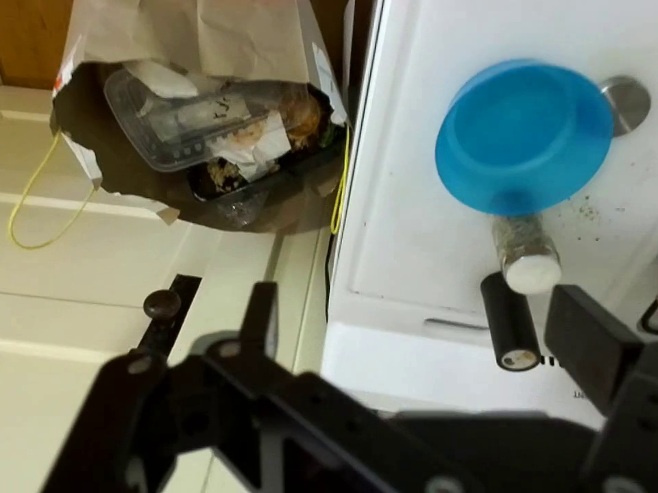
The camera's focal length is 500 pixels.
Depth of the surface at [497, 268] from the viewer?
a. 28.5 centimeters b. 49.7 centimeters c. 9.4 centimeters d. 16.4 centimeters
b

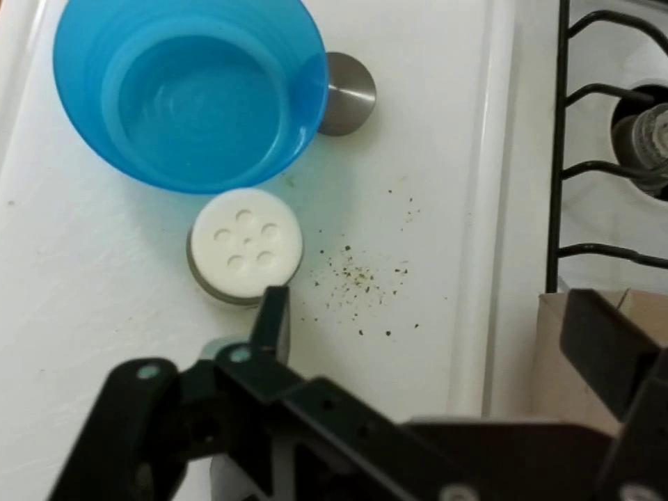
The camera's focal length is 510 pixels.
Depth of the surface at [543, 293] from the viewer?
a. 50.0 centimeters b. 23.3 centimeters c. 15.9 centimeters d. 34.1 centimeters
d

